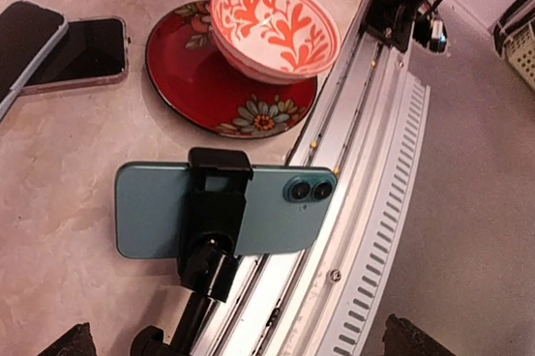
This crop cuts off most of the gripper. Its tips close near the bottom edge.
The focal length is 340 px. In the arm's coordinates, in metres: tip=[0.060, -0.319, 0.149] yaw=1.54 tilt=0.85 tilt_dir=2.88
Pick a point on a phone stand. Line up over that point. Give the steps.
Phone stand: pixel (208, 264)
Where the gripper would land: (199, 326)
Gap right in the image ~ 0.005 m
Gap up in the image ~ 0.034 m
Image right, in the arm's axes = (cos(yaw), sin(yaw)) = (cos(1.54), sin(1.54)) = (0.031, 1.000)
Image up, in the arm's axes = (-sin(yaw), cos(yaw)) = (-1.000, 0.031)
Move = gap right * image right + gap up * image up = 0.005 * (0.031, 1.000) + 0.034 * (-1.000, 0.031) = (-0.034, 0.006) m
Target = tip + move = (0.060, -0.319) + (-0.034, 0.006) = (0.026, -0.313) m
Distance to move = sqrt((-0.034)**2 + 0.006**2) = 0.035 m
Lined up before moving (within 0.02 m)? 0.035 >= 0.02, so no
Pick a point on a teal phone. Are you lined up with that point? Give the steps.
Teal phone: pixel (287, 198)
Where the gripper would land: (199, 326)
Gap right in the image ~ 0.060 m
Gap up in the image ~ 0.079 m
Image right, in the arm's axes = (cos(yaw), sin(yaw)) = (cos(1.54), sin(1.54)) = (0.031, 1.000)
Image up, in the arm's axes = (-sin(yaw), cos(yaw)) = (-1.000, 0.031)
Move = gap right * image right + gap up * image up = 0.060 * (0.031, 1.000) + 0.079 * (-1.000, 0.031) = (-0.077, 0.062) m
Target = tip + move = (0.060, -0.319) + (-0.077, 0.062) = (-0.017, -0.257) m
Distance to move = sqrt((-0.077)**2 + 0.062**2) = 0.099 m
Lined up (within 0.02 m)? 0.099 >= 0.02, so no
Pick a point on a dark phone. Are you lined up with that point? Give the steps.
Dark phone: pixel (90, 56)
Where the gripper would land: (199, 326)
Gap right in the image ~ -0.094 m
Gap up in the image ~ 0.207 m
Image right, in the arm's axes = (cos(yaw), sin(yaw)) = (cos(1.54), sin(1.54)) = (0.031, 1.000)
Image up, in the arm's axes = (-sin(yaw), cos(yaw)) = (-1.000, 0.031)
Move = gap right * image right + gap up * image up = -0.094 * (0.031, 1.000) + 0.207 * (-1.000, 0.031) = (-0.210, -0.088) m
Target = tip + move = (0.060, -0.319) + (-0.210, -0.088) = (-0.150, -0.407) m
Distance to move = sqrt((-0.210)**2 + (-0.088)**2) = 0.228 m
Lined up (within 0.02 m)? 0.228 >= 0.02, so no
